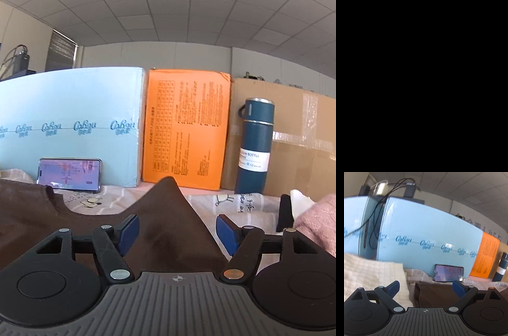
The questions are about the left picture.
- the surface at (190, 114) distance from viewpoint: 45 cm
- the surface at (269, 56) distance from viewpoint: 335 cm
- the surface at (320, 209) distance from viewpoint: 17 cm
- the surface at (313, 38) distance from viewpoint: 198 cm
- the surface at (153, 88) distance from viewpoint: 45 cm
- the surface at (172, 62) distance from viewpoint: 367 cm
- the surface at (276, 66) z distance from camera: 338 cm
